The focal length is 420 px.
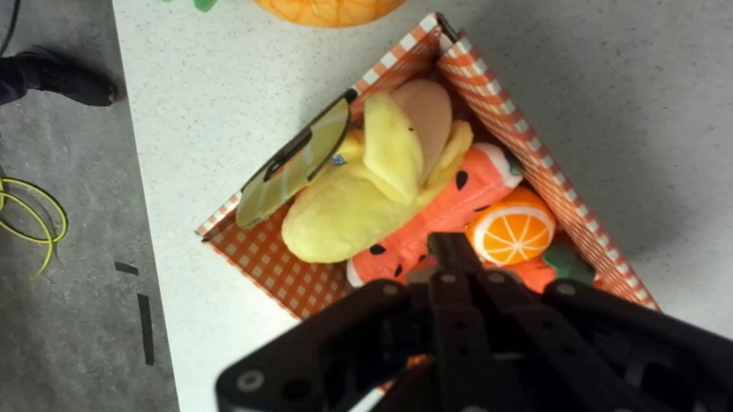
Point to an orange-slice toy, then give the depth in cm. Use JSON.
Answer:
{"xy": [515, 227], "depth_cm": 26.5}

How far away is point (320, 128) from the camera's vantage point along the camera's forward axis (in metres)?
0.183

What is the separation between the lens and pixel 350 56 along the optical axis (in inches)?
10.69

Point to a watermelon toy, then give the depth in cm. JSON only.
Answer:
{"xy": [453, 198], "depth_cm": 24.9}

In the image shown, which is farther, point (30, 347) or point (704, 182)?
point (30, 347)

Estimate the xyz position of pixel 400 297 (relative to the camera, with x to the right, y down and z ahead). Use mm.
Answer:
(9, 25, 117)

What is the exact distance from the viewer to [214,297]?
417mm

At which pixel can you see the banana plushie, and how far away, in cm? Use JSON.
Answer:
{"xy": [338, 217], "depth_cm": 22.1}

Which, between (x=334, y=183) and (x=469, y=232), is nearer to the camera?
(x=334, y=183)

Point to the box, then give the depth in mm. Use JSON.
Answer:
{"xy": [274, 267], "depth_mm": 268}

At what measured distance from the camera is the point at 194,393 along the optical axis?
1.680ft

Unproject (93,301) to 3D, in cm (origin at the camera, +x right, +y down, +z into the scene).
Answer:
(-120.5, 41.5, 184.3)

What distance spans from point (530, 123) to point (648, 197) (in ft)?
0.329

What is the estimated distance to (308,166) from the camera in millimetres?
170

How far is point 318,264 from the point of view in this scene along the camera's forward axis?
0.294 m

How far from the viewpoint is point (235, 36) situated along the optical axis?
0.277 m

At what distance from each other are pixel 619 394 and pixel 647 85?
9.51 inches

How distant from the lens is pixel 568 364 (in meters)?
0.084

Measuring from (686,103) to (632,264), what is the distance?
0.410ft

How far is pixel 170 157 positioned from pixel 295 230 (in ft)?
0.549
